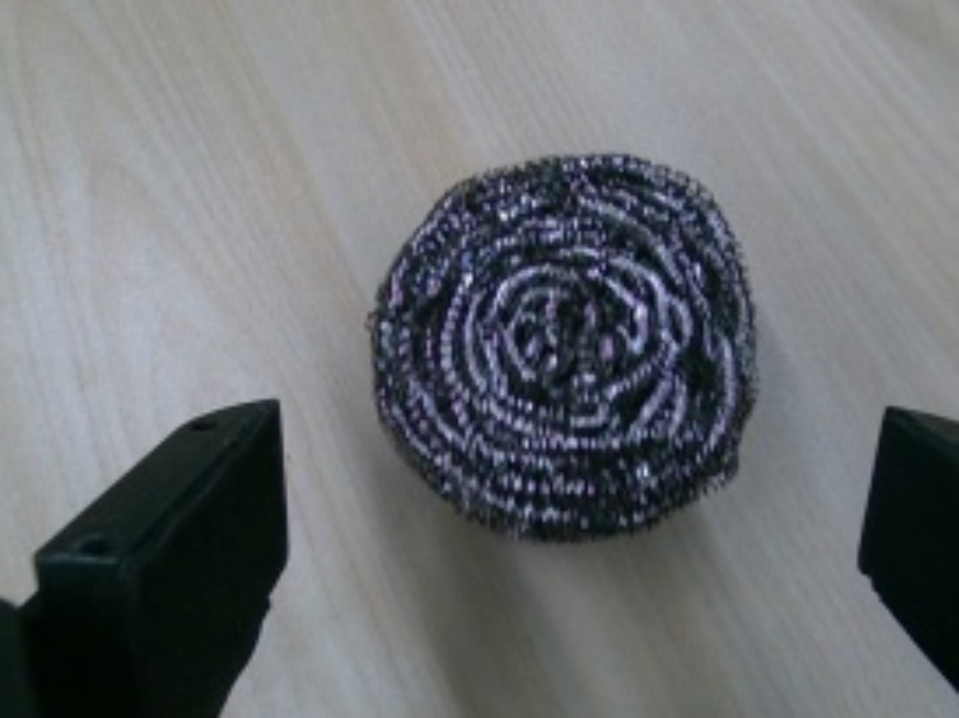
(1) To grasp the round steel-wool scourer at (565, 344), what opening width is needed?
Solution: 2.2 in
